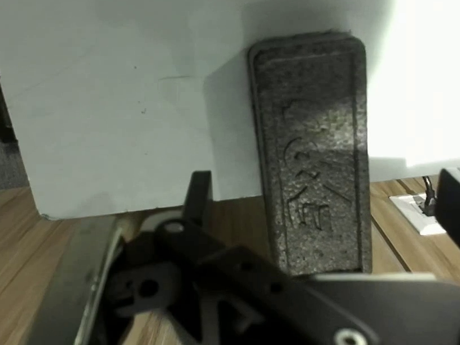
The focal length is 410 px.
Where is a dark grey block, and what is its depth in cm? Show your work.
Pixel: (306, 67)
Edges: (259, 156), (366, 151)
Apparent size = √((366 − 259)² + (156 − 151)²) = 107 px
Physical size ≈ 5.2 cm
Depth = focal length × physical size ÷ apparent size = 410 × 5.2 ÷ 107 = 19.9 cm
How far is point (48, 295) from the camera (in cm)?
8.7
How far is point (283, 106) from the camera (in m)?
0.193
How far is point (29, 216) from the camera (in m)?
0.907
